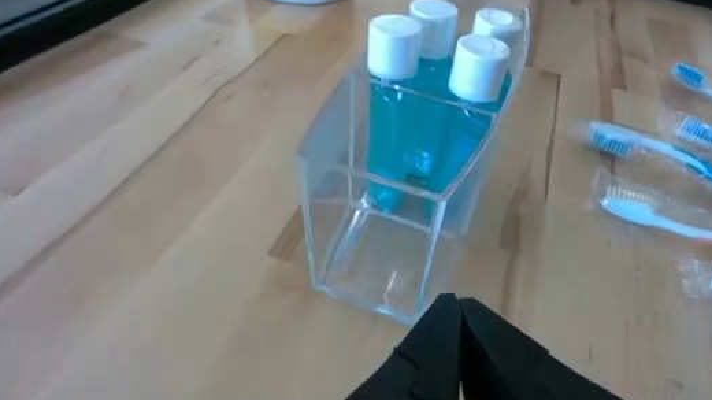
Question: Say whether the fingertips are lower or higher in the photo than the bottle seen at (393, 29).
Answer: lower

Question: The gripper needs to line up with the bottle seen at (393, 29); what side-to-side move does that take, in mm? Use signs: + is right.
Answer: -21

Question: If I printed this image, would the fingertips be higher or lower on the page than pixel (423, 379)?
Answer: higher

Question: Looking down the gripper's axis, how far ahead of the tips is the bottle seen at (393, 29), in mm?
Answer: 109

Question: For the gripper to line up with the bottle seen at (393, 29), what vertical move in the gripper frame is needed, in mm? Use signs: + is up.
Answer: +74

